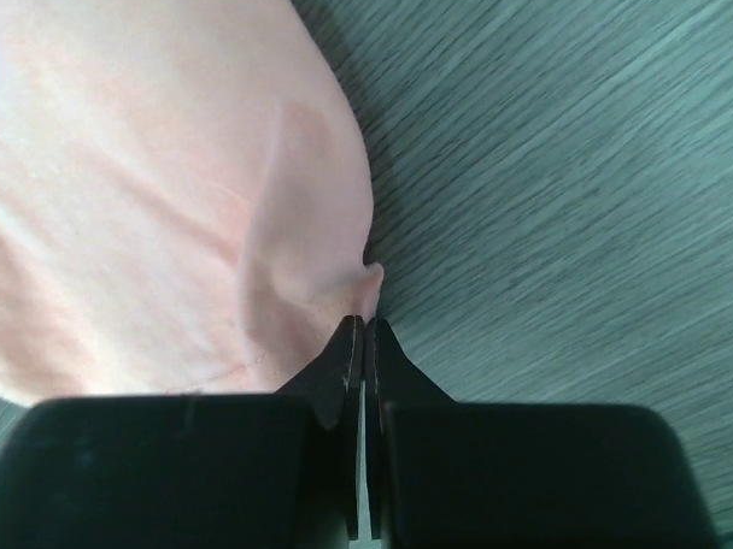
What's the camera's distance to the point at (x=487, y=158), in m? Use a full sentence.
The distance from the camera to the point at (x=487, y=158) is 0.124 metres.
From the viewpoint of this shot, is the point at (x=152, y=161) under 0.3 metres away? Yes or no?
Yes.
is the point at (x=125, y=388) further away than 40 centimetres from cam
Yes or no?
No.
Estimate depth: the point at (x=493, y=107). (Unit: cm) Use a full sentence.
Looking through the camera, the point at (x=493, y=107) is about 11.8 centimetres away.
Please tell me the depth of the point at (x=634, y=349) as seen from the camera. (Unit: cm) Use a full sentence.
Relative to the camera, the point at (x=634, y=349) sits at a depth of 13.8 centimetres.
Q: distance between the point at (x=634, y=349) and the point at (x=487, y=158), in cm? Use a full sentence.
In the real scene, the point at (x=634, y=349) and the point at (x=487, y=158) are separated by 7.3 centimetres, point to point.
